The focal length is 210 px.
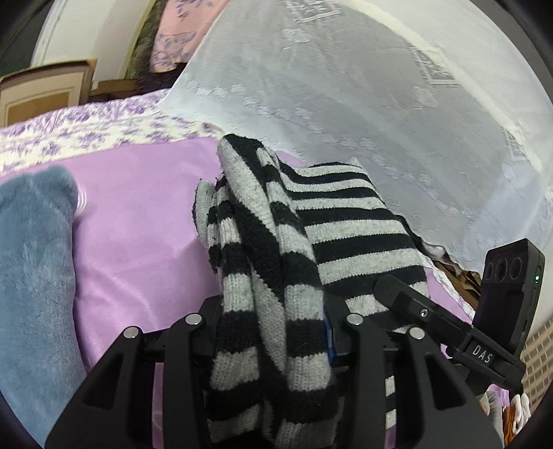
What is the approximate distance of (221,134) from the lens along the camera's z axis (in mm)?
554

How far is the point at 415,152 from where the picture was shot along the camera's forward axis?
1.774ft

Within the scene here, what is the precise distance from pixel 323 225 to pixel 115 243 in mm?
202

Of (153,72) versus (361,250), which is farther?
(153,72)

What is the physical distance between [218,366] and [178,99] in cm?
73.4

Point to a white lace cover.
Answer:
[346, 86]

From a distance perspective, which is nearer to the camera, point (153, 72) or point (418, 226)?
point (418, 226)

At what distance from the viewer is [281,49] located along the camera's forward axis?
49.7 centimetres

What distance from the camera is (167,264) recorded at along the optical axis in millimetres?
202

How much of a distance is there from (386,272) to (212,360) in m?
0.114

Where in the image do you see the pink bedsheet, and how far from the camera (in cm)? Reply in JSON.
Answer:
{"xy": [138, 225], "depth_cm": 21.3}

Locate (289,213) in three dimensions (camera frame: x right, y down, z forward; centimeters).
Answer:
(0.7, -0.6, 9.3)

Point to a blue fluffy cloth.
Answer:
(35, 269)

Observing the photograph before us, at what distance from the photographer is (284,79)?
547mm

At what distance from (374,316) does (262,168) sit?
0.334 feet

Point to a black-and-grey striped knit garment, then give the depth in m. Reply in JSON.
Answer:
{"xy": [346, 221], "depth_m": 0.145}

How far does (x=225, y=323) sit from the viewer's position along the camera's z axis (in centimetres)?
6.9

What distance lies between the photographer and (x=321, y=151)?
25.17 inches

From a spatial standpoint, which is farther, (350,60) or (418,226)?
(418,226)

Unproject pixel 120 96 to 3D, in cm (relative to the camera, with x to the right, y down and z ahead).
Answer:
(-86.2, -73.9, 79.3)

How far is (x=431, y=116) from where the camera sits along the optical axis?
0.466 m
